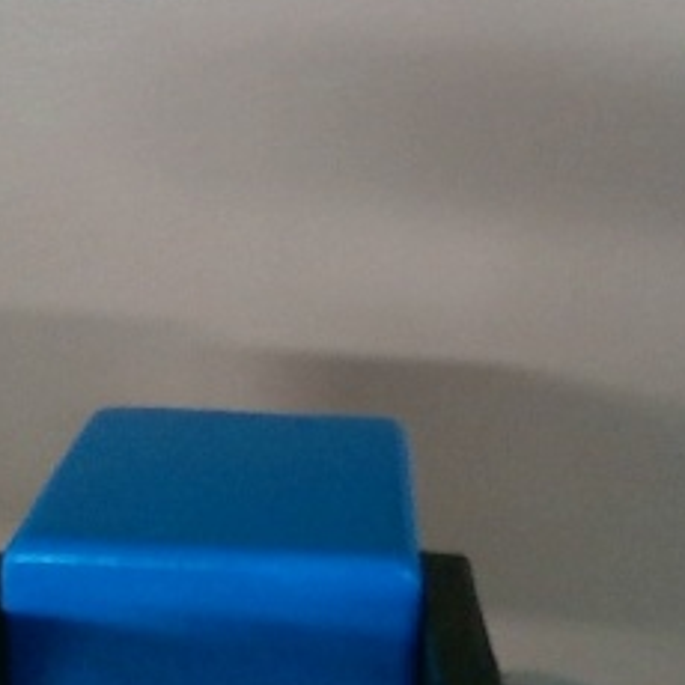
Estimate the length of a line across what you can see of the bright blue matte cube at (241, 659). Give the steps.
Real size ≈ 4.7 cm
Opposite edges: (10, 659), (415, 659)
Size in pixels = 415 - 10 = 405 px
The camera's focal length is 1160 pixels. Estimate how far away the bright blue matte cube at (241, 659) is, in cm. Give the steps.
Depth = focal length × real size / size in pixels = 1160 × 4.7 / 405 = 13.5 cm
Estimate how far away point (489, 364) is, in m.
0.230
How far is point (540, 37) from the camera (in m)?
0.215
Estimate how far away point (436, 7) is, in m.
0.216
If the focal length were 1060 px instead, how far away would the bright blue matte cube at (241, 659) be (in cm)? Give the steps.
Depth = focal length × real size / size in pixels = 1060 × 4.7 / 405 = 12.3 cm
